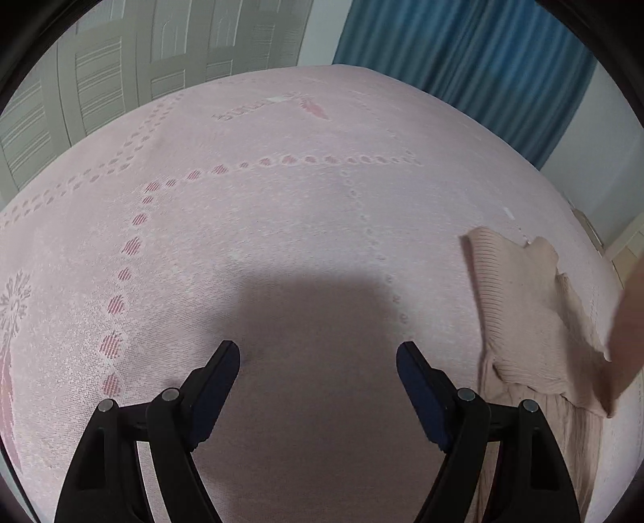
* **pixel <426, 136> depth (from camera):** 41 centimeters
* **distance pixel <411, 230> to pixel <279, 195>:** 12 centimeters
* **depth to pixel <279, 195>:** 20 centimeters
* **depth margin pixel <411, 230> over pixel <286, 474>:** 12 centimeters
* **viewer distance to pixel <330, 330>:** 15 centimeters
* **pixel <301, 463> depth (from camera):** 10 centimeters
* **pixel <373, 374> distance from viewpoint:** 14 centimeters
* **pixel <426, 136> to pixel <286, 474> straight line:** 55 centimeters
